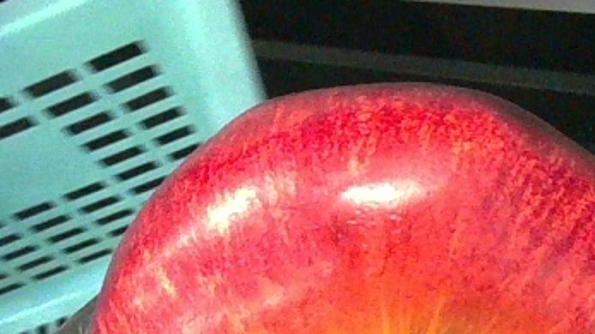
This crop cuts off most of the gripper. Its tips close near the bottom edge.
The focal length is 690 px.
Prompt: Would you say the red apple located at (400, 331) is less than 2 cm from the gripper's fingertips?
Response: Nope

